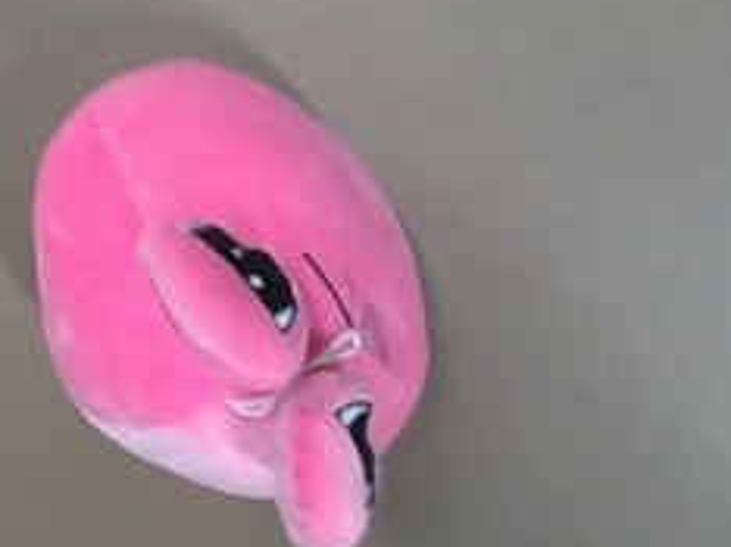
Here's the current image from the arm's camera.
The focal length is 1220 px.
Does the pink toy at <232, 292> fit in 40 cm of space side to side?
Yes
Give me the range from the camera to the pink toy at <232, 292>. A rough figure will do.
Its depth is about 37 cm.
